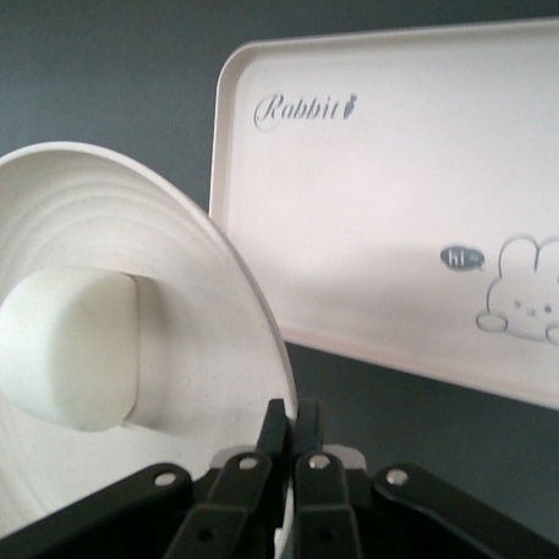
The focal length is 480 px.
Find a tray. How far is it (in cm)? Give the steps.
Pixel: (439, 198)
Opposite edges: (401, 368), (464, 26)
Size in the image = √((464 - 401)² + (368 - 26)²) = 348 px
Real size ≈ 22.4 cm
Depth = focal length × real size / size in the image = 480 × 22.4 / 348 = 30.9 cm
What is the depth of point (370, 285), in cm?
33.0
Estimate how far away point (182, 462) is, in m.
0.182
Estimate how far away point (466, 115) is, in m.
0.292
